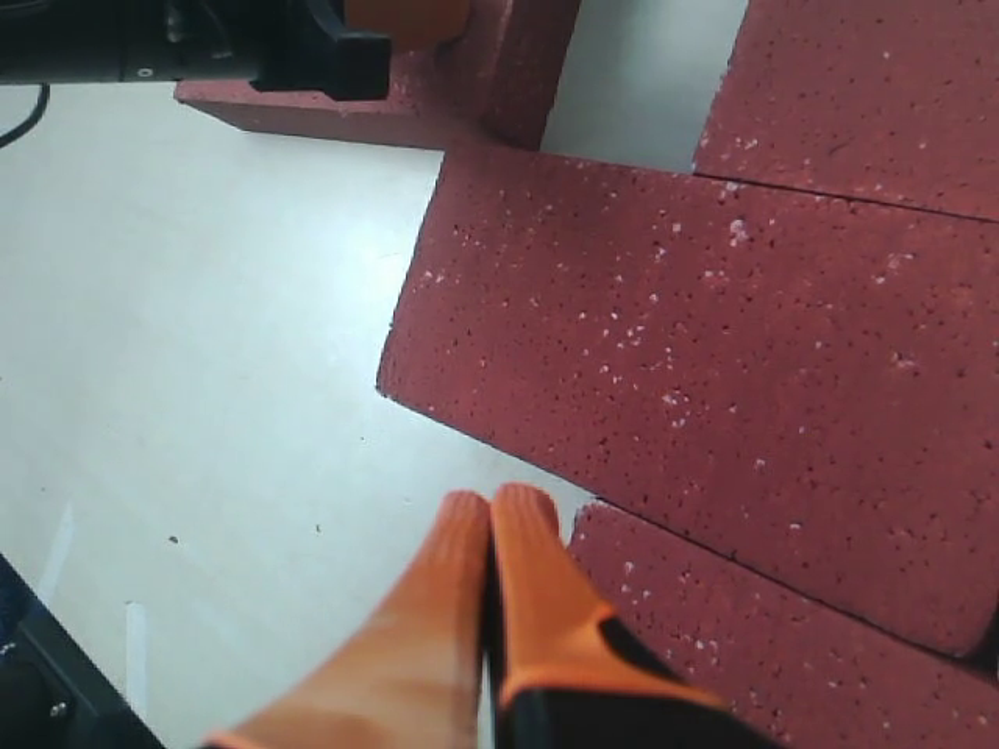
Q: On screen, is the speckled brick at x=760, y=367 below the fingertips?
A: no
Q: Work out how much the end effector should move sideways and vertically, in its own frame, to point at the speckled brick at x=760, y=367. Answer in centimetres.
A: 8.6 cm right / 2.2 cm down
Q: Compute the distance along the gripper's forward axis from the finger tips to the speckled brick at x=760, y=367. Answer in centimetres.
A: 12.6 cm
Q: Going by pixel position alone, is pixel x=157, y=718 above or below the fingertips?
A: below
